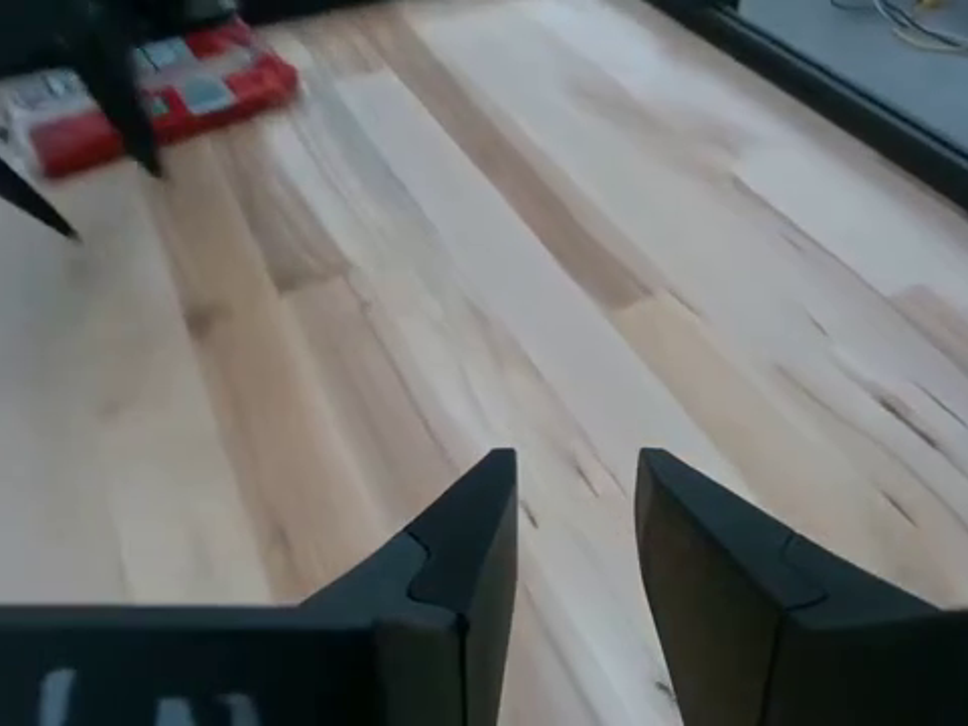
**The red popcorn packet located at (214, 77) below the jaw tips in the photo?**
No.

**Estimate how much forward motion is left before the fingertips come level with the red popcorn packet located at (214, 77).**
Approximately 0.362 m.

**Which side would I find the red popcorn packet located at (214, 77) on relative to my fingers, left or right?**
Left.

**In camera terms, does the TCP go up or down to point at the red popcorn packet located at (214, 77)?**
Up.

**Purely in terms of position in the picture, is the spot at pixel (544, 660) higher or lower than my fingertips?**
Lower.

